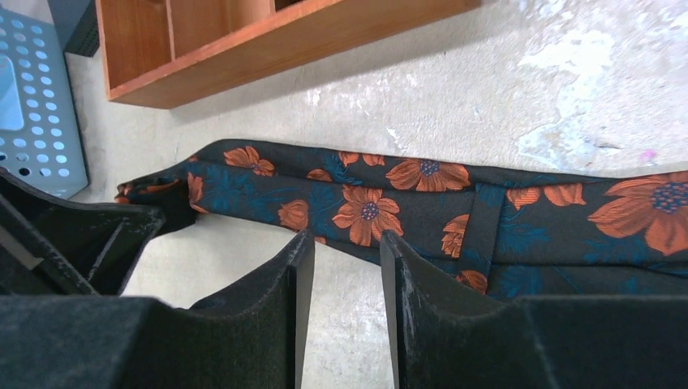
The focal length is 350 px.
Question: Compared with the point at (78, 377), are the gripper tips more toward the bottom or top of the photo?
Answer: Top.

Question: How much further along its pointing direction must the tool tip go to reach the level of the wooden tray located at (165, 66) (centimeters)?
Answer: 11.8 cm.

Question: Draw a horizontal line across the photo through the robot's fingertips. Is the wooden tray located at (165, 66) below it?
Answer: No.

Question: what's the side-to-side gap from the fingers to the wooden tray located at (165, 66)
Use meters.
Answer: Left: 0.113 m.

